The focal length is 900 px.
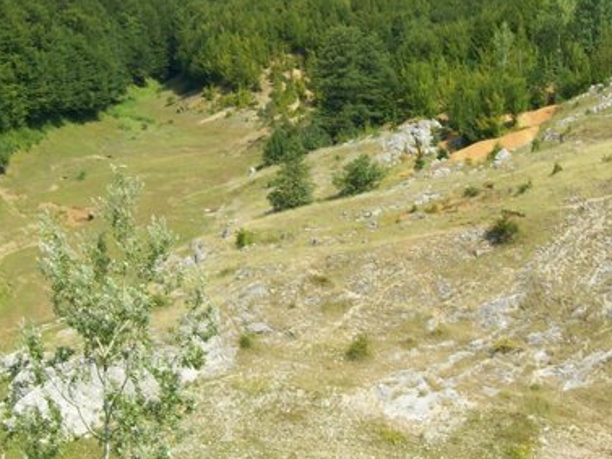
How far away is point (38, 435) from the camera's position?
724 inches

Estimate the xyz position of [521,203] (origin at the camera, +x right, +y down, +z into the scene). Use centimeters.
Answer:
(1221, -146, 5027)

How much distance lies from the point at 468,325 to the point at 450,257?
5.53m

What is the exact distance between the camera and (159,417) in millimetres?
18766

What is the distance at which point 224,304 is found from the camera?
47160mm

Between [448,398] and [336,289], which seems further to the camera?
[336,289]

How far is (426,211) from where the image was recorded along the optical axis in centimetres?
5408

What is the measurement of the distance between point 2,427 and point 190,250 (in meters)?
43.5

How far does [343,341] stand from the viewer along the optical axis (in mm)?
43326

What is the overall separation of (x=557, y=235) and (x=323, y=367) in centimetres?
1454

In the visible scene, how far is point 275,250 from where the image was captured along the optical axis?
53.7m

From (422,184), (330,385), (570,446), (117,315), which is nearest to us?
(117,315)

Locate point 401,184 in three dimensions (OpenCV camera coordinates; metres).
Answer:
(6.90, -3.27, 64.58)

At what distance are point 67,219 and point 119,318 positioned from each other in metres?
60.5

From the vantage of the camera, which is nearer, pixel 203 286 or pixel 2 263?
pixel 203 286

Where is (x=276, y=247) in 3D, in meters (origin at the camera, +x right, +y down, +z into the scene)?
(-1.73, 1.07, 54.82)

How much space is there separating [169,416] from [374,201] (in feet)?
139

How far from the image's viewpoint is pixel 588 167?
5280 cm

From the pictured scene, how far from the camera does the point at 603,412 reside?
116 feet

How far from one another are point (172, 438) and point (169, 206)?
6208cm

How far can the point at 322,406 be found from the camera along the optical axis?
3893 cm

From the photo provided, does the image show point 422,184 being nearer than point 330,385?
No

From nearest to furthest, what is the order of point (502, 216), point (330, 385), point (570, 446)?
point (570, 446) → point (330, 385) → point (502, 216)
